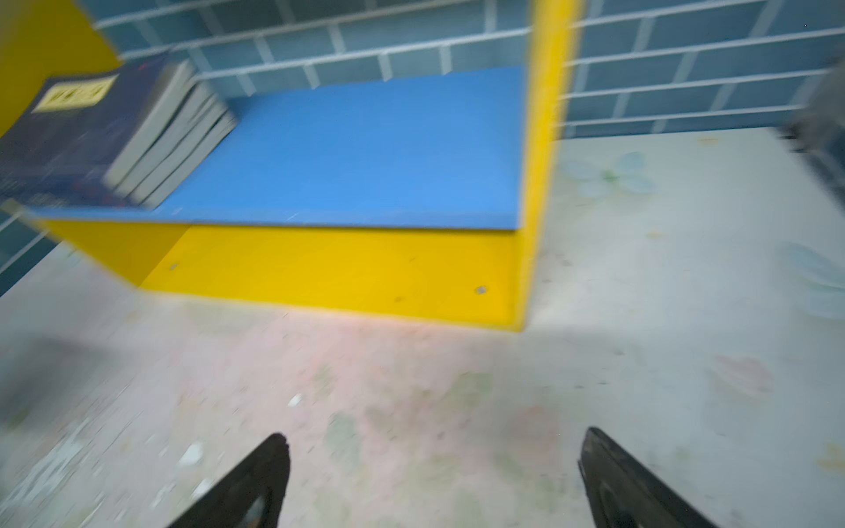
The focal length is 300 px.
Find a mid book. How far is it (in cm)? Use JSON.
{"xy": [110, 138], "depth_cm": 24.0}
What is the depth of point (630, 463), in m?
0.077
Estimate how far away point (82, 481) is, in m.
0.280
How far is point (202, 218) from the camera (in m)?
0.247
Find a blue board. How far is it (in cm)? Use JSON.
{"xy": [403, 152], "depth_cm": 24.3}
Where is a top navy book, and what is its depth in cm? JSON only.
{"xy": [75, 130], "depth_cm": 26.3}
